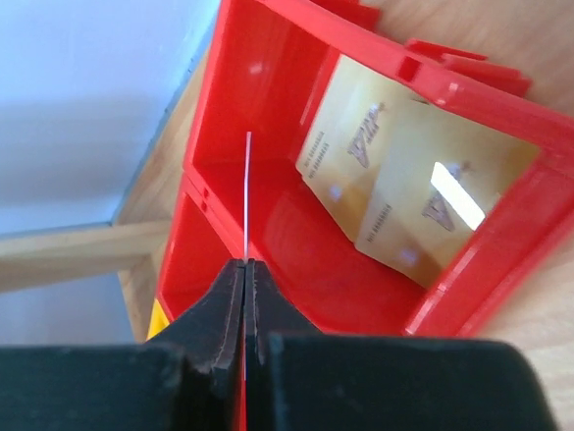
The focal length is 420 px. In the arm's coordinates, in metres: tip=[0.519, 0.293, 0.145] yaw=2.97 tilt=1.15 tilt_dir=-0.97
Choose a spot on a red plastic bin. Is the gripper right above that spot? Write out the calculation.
Red plastic bin: pixel (471, 88)
Going straight down, the gripper lands at: (425, 239)
Offset right in the picture ≈ 0.051 m
Offset up in the picture ≈ 0.061 m
Picture right, in the arm's axes = (cos(yaw), sin(yaw)) = (cos(2.97), sin(2.97)) = (-0.985, 0.171)
Picture up, in the arm's axes = (-sin(yaw), cos(yaw)) = (-0.171, -0.985)
Move = offset right * picture right + offset up * picture up = 0.051 * (-0.985, 0.171) + 0.061 * (-0.171, -0.985) = (-0.061, -0.051) m
Target = tip + move = (0.519, 0.293) + (-0.061, -0.051) = (0.458, 0.242) m
Distance to move = sqrt((-0.061)^2 + (-0.051)^2) = 0.080 m
Lined up (within 0.02 m)? 0.080 >= 0.02, so no
